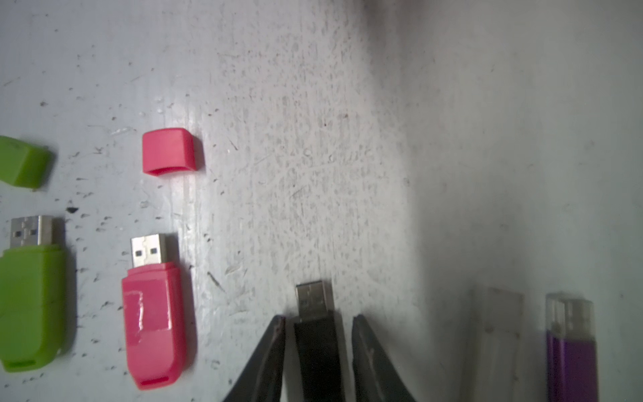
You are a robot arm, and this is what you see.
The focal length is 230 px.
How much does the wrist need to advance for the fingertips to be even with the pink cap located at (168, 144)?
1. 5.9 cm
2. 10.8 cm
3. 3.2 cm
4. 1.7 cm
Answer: 3
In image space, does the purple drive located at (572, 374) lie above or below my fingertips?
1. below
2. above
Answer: 1
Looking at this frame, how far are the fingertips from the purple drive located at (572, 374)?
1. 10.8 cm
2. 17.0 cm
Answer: 1
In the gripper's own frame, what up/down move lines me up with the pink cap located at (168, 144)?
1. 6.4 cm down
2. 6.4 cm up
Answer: 2
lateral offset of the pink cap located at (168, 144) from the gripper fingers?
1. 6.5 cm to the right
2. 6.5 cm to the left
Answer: 2
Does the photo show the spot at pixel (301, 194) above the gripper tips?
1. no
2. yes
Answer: 2
